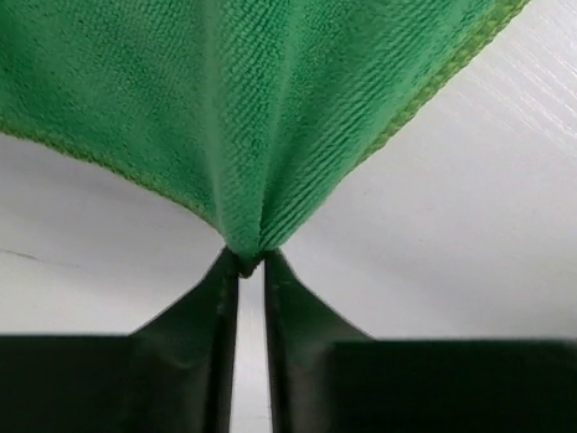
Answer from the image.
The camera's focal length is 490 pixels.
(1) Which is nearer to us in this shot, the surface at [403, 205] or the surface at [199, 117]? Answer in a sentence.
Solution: The surface at [199, 117] is nearer the lens.
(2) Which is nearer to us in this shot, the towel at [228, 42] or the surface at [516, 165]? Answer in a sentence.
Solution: The towel at [228, 42] is nearer the lens.
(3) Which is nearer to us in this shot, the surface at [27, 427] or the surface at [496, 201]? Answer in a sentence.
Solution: The surface at [27, 427] is nearer the lens.
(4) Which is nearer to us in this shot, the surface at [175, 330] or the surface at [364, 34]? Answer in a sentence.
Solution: The surface at [175, 330] is nearer the lens.
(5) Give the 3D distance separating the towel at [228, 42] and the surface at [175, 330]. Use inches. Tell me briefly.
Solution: Somewhere around 2.3 inches.
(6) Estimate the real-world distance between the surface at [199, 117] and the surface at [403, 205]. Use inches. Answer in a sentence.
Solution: It's about 3.0 inches.
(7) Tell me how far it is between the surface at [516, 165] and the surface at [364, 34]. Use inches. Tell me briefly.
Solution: About 2.8 inches apart.
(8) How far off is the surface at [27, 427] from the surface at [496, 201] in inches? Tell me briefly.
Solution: Straight line: 6.0 inches.
